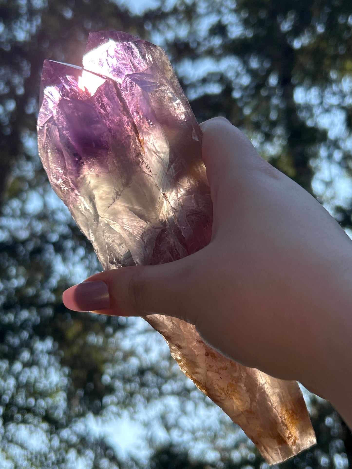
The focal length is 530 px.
Along the camera's viewing axis, the large quartz crystal seen at (152, 208) is 216 mm out.
Looking at the point at (319, 271) and the point at (90, 294), what sits nearer the lens is the point at (319, 271).
From the look of it, the point at (201, 318) is 188 mm from the camera.
The direct distance between the large quartz crystal seen at (152, 208) and the point at (319, 271) works out to 74 mm.
The range from the camera to the point at (83, 142) is 201 mm.
